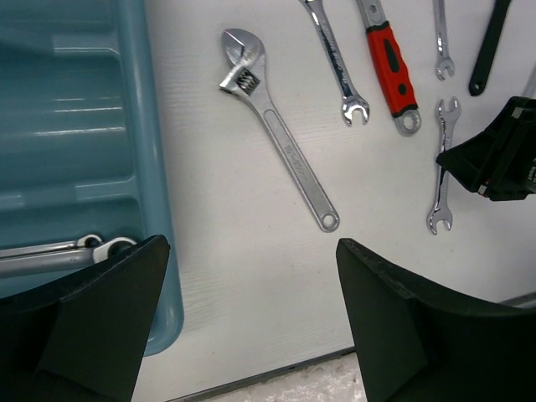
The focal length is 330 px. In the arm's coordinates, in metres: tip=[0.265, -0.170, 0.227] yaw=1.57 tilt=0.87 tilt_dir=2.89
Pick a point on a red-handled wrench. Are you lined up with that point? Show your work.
Red-handled wrench: pixel (391, 70)
Where the gripper would land if it went straight down: (204, 212)
Offset right in the picture ≈ 0.210 m
Offset up in the picture ≈ 0.161 m
Picture right, in the arm's axes = (cos(yaw), sin(yaw)) = (cos(1.57), sin(1.57)) = (0.001, 1.000)
Picture up, in the arm's axes = (-sin(yaw), cos(yaw)) = (-1.000, 0.001)
Move = offset right × picture right + offset up × picture up = 0.210 × (0.001, 1.000) + 0.161 × (-1.000, 0.001) = (-0.161, 0.210) m
New position = tip + move = (0.265, -0.170) + (-0.161, 0.210) = (0.104, 0.040) m
Distance to move = √((-0.161)² + 0.210²) = 0.265 m
Lined up (within 0.02 m)? 0.265 ≥ 0.02, so no
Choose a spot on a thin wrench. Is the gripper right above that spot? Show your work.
Thin wrench: pixel (353, 100)
Where the gripper would land if it went straight down: (204, 212)
Offset right in the picture ≈ 0.169 m
Offset up in the picture ≈ 0.127 m
Picture right, in the arm's axes = (cos(yaw), sin(yaw)) = (cos(1.57), sin(1.57)) = (0.001, 1.000)
Picture up, in the arm's axes = (-sin(yaw), cos(yaw)) = (-1.000, 0.001)
Move = offset right × picture right + offset up × picture up = 0.169 × (0.001, 1.000) + 0.127 × (-1.000, 0.001) = (-0.127, 0.169) m
New position = tip + move = (0.265, -0.170) + (-0.127, 0.169) = (0.138, -0.001) m
Distance to move = √((-0.127)² + 0.169²) = 0.211 m
Lined up (within 0.02 m)? 0.211 ≥ 0.02, so no
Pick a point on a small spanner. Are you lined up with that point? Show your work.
Small spanner: pixel (447, 117)
Where the gripper would land if it went straight down: (204, 212)
Offset right in the picture ≈ 0.304 m
Offset up in the picture ≈ 0.116 m
Picture right, in the arm's axes = (cos(yaw), sin(yaw)) = (cos(1.57), sin(1.57)) = (0.001, 1.000)
Picture up, in the arm's axes = (-sin(yaw), cos(yaw)) = (-1.000, 0.001)
Move = offset right × picture right + offset up × picture up = 0.304 × (0.001, 1.000) + 0.116 × (-1.000, 0.001) = (-0.116, 0.304) m
New position = tip + move = (0.265, -0.170) + (-0.116, 0.304) = (0.149, 0.134) m
Distance to move = √((-0.116)² + 0.304²) = 0.325 m
Lined up (within 0.02 m)? 0.325 ≥ 0.02, so no
